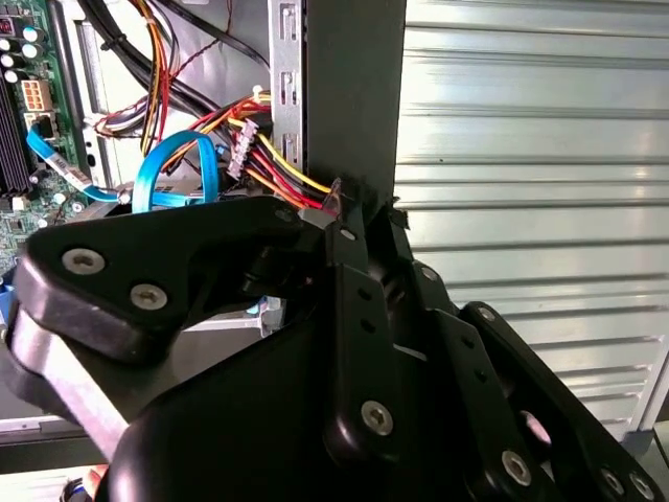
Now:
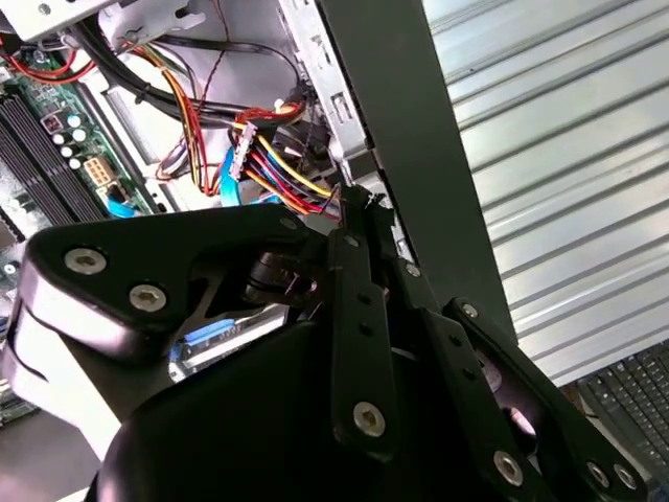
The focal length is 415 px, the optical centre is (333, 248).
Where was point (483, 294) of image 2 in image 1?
hidden
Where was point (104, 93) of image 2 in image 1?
[77, 22]
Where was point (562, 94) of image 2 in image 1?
[505, 214]
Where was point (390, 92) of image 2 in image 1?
[339, 154]
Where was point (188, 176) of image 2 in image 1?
[134, 141]
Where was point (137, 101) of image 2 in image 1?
[103, 47]
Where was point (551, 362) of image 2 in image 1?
hidden
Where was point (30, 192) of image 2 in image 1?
out of view
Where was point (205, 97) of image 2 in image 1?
[177, 75]
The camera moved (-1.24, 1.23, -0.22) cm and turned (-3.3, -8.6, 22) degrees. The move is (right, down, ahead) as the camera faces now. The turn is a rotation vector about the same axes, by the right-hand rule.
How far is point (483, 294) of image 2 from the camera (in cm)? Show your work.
Match in image 1: hidden, so can't triangulate
Estimated depth ≈ 20.8 cm
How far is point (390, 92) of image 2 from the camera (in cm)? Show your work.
Match in image 1: (339, 154)
Lens distortion: small
With the camera's turn undone = (339, 154) rotated by (3.3, 8.6, -22) degrees = (360, 121)
Parallax in x = 360 - 390 = -30 px
Pixels from centre = 360 - 333 = 27 px
Depth = (focal length × move right - pixels from centre × move ahead) / parallax = (415 × (-1.24) - 27 × (-0.22)) / (-30) = (-514.6 - (-5.94)) / (-30) = -508.66 / (-30) = 17.0 cm
